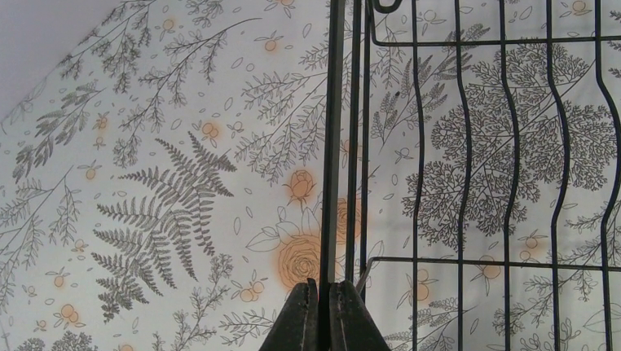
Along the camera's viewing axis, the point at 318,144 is 251 mm out.
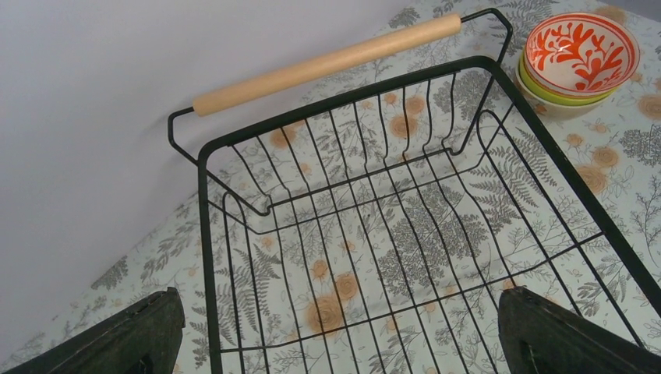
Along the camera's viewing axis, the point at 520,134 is 454 mm out.
